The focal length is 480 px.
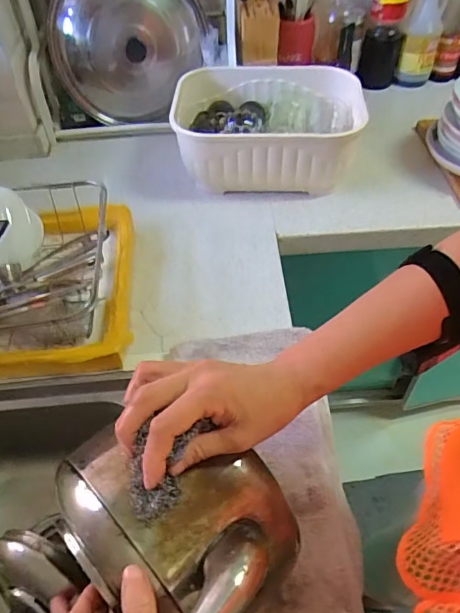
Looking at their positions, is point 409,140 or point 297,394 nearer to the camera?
point 297,394

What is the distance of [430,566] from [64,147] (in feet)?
3.239

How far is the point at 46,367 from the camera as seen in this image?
0.645 metres

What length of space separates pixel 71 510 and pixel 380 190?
763 millimetres

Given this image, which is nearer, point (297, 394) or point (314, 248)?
point (297, 394)

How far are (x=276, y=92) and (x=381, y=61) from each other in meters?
0.325

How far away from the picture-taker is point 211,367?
13.82 inches

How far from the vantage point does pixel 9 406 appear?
2.128 ft

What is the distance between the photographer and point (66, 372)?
2.141 ft

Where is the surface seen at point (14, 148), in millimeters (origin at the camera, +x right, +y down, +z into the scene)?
(-429, -311, 990)

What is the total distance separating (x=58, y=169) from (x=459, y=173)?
777 mm

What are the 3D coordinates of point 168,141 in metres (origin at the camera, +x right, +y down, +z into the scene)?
(-0.129, -0.345, 1.041)

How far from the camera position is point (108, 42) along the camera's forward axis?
1.019 metres

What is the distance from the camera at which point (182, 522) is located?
1.089 ft

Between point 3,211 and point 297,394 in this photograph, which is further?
point 3,211

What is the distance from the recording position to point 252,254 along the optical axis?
0.809 m

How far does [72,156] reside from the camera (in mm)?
1014

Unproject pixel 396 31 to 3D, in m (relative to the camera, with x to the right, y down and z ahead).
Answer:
(0.362, -0.593, 1.075)

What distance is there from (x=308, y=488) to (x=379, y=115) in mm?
919

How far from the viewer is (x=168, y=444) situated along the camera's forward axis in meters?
0.323

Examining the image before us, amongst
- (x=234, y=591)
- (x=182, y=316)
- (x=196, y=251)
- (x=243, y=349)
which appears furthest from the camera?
(x=196, y=251)

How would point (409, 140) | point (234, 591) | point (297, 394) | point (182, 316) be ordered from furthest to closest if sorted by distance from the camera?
1. point (409, 140)
2. point (182, 316)
3. point (297, 394)
4. point (234, 591)

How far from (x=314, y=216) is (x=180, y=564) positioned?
0.655 metres
